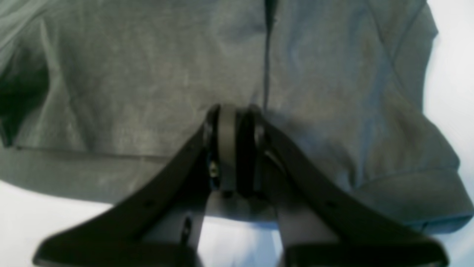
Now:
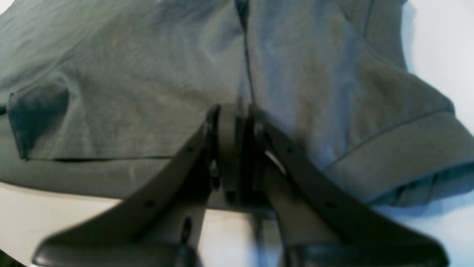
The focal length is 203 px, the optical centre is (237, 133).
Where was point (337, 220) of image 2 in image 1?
on the gripper
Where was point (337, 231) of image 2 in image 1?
on the gripper
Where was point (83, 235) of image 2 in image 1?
on the gripper
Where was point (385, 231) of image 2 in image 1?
on the gripper
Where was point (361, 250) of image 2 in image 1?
on the gripper
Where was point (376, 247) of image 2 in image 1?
on the gripper
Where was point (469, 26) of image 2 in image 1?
out of view
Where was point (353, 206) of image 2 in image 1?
on the gripper
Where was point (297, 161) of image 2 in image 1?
on the gripper
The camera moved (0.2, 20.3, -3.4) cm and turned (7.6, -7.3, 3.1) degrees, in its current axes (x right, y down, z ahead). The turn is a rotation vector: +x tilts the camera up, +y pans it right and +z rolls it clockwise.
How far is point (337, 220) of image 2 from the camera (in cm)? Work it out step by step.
In image 1: it moves with the camera, so can't triangulate
Estimated depth ≈ 5.1 cm
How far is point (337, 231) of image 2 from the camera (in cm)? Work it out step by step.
In image 1: it moves with the camera, so can't triangulate
Estimated depth ≈ 4.9 cm
